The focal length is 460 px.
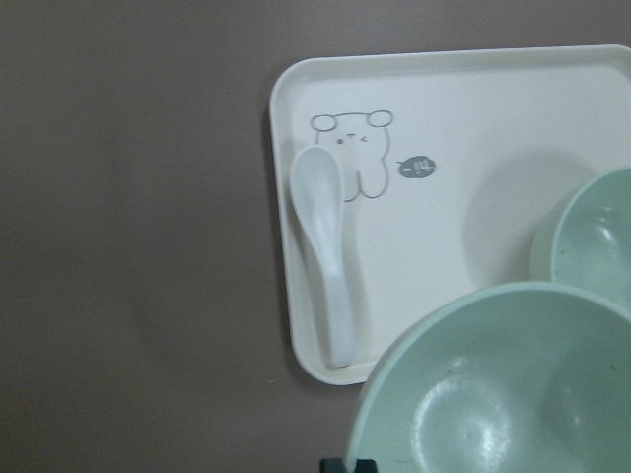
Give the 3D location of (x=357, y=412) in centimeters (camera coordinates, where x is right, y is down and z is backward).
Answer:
(1.5, 6.3, -16.6)

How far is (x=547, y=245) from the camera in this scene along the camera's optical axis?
0.313m

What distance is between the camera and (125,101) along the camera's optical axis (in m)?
0.302

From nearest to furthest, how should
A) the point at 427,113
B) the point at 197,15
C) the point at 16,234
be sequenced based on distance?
the point at 16,234, the point at 197,15, the point at 427,113

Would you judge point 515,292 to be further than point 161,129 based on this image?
No

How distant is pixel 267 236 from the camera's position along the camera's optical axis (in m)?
0.311

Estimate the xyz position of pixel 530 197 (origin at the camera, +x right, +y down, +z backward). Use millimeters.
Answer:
(163, -32, -348)

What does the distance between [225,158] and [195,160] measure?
0.77 inches

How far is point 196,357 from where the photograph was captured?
29.8cm

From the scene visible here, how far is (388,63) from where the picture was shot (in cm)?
33.2

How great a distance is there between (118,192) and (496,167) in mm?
268

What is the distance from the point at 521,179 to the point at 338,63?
16.2 cm

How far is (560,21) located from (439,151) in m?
0.153

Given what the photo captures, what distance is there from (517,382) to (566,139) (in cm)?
23.5

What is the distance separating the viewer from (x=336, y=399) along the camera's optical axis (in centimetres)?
31.2

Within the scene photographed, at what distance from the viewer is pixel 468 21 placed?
0.350m

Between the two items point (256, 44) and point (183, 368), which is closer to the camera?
point (183, 368)

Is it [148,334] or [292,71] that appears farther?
[292,71]

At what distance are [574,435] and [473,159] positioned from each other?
20.4 centimetres

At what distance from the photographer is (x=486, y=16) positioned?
0.352 meters

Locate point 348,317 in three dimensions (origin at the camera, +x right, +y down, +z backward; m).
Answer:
(0.021, 0.051, -0.300)

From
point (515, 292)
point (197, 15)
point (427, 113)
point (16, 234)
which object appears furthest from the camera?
point (427, 113)

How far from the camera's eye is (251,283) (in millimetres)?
307
